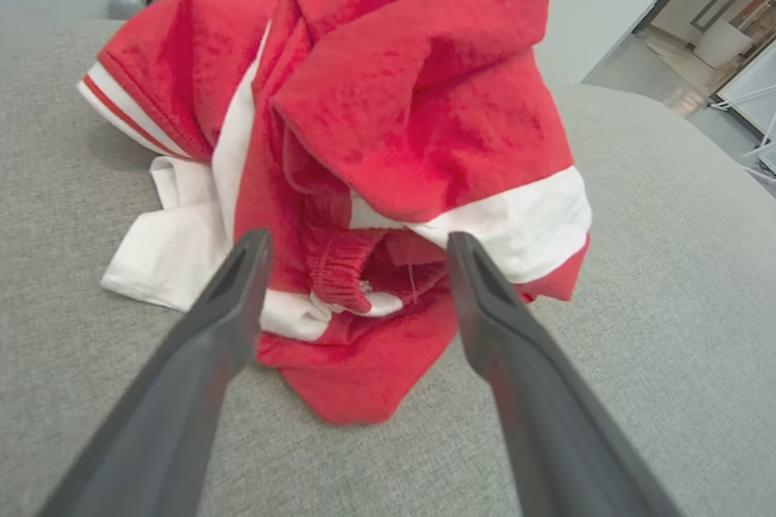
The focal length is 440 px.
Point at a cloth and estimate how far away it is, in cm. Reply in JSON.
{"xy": [339, 101], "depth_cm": 12.6}
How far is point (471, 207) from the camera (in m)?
0.15
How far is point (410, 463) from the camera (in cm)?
16.8
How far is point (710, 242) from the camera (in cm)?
42.2
